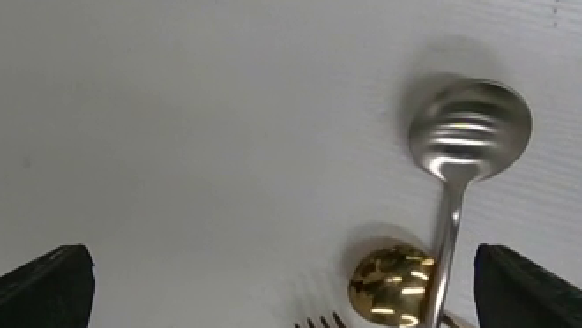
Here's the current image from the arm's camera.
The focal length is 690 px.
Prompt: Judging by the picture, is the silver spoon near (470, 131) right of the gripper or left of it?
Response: Right.

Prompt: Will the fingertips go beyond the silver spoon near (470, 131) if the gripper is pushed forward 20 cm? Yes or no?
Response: Yes.

